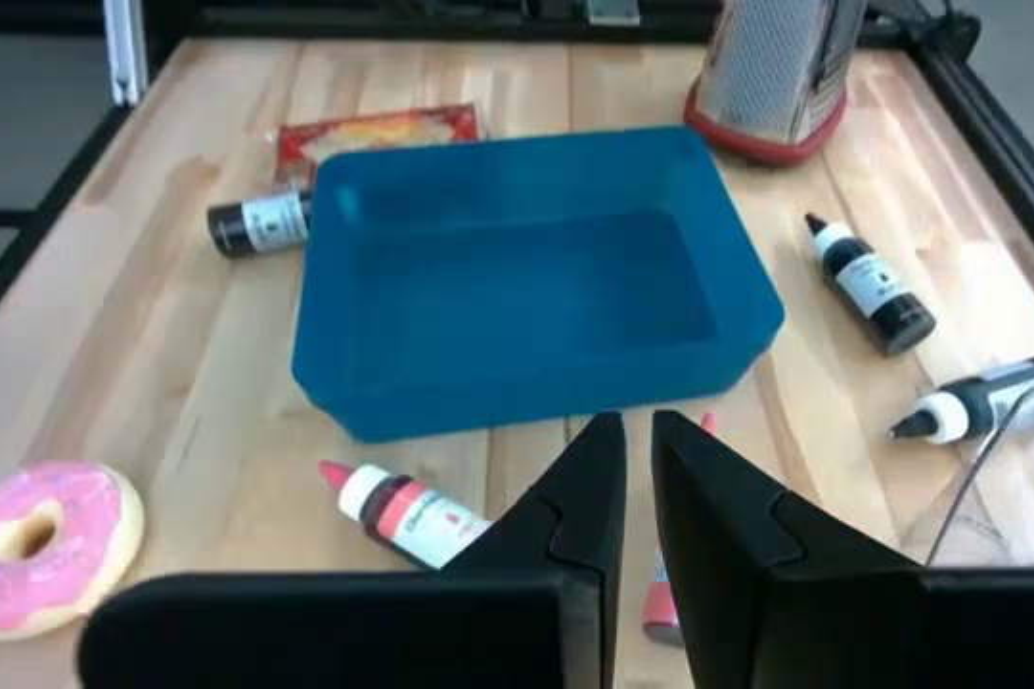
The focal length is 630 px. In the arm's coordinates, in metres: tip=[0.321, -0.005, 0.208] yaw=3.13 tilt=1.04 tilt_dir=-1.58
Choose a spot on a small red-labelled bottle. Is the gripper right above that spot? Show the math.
Small red-labelled bottle: at (416, 523)
Spot straight below the gripper: (618, 687)
Offset right in the picture ≈ -0.093 m
Offset up in the picture ≈ 0.060 m
Picture right, in the arm's axes = (cos(yaw), sin(yaw)) = (cos(3.13), sin(3.13)) = (-1.000, 0.012)
Picture up, in the arm's axes = (-sin(yaw), cos(yaw)) = (-0.012, -1.000)
Move = offset right × picture right + offset up × picture up = -0.093 × (-1.000, 0.012) + 0.060 × (-0.012, -1.000) = (0.092, -0.061) m
Target = tip + move = (0.321, -0.005) + (0.092, -0.061) = (0.413, -0.066) m
Distance to move = √(0.092² + (-0.061)²) = 0.110 m
Lined up (within 0.02 m)? 0.110 ≥ 0.02, so no
